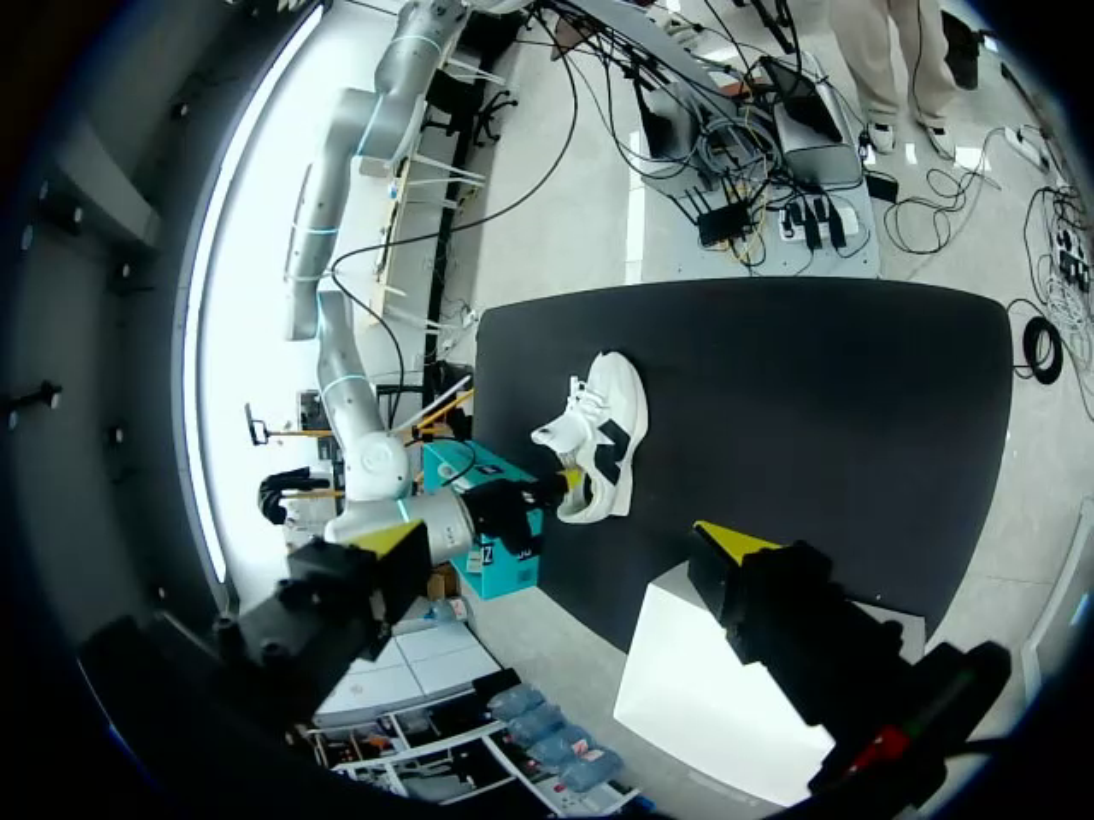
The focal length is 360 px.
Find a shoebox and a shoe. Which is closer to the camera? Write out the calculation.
Shoebox: at (491, 571), depth ≈ 73.4 cm
Shoe: at (602, 426), depth ≈ 55.5 cm
Depths: 55.5 < 73.4
Closer: shoe
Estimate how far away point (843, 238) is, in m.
0.701
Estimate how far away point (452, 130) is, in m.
2.542
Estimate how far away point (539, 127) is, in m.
2.133
